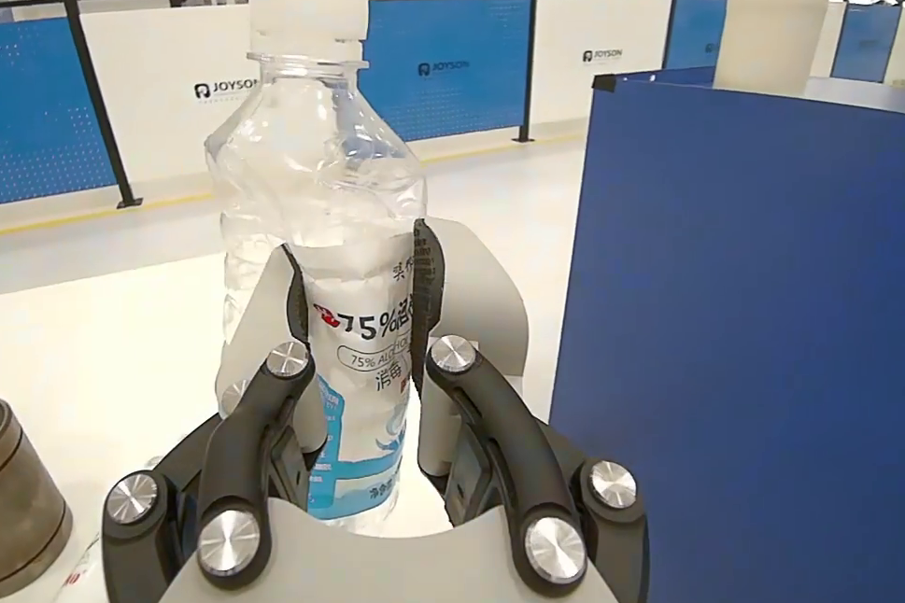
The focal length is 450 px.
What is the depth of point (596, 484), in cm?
6.8
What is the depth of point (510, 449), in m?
0.069
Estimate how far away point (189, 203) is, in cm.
268.4
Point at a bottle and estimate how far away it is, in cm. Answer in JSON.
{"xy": [308, 171], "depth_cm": 10.3}
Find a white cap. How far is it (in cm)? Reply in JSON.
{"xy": [304, 9], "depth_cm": 9.8}
